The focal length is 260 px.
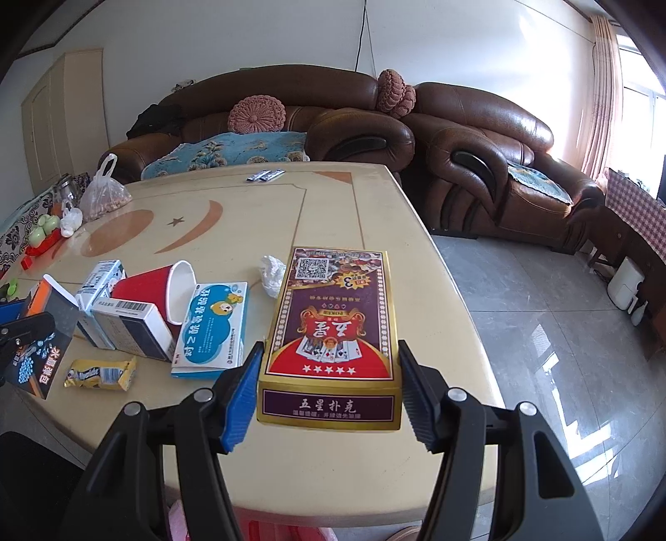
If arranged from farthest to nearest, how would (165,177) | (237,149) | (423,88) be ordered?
(423,88)
(237,149)
(165,177)

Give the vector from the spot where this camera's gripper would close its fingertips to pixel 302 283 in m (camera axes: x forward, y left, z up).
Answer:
(0.005, 0.015, 0.035)

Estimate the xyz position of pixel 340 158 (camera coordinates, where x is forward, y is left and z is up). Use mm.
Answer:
(1047, -48, 545)

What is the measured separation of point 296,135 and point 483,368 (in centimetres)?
139.2

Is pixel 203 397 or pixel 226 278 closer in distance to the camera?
pixel 203 397

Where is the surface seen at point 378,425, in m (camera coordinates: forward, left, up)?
(0.090, -0.019, -0.058)

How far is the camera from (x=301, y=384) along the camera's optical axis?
0.096 m

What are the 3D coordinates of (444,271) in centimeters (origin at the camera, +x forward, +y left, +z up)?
(32.1, -15.4, 1.2)

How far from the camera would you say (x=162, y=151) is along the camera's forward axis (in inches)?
47.93

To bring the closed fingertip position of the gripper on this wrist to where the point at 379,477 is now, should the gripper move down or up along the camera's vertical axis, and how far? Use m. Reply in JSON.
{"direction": "down", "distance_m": 0.104}

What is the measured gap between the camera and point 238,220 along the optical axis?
416 millimetres

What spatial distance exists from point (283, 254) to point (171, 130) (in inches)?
67.35

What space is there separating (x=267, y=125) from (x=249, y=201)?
1139 millimetres

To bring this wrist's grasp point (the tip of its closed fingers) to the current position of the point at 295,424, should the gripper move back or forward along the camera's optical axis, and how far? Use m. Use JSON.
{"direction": "back", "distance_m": 0.038}

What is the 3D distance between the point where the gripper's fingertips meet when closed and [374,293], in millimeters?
37

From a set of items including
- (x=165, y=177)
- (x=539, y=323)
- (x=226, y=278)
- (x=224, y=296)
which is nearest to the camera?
(x=224, y=296)

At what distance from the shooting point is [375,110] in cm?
140.8

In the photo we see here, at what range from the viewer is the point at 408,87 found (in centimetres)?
128.6

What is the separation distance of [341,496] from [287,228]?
359 mm

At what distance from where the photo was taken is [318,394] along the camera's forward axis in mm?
95

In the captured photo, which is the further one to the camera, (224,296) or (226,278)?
(226,278)

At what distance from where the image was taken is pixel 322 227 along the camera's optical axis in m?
0.395

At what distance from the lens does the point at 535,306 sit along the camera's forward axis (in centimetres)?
90.0

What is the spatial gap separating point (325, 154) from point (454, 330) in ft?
3.339

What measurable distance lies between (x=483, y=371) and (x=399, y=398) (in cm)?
17.0

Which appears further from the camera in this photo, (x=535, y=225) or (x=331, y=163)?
(x=535, y=225)

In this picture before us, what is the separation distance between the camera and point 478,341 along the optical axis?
9.20 inches
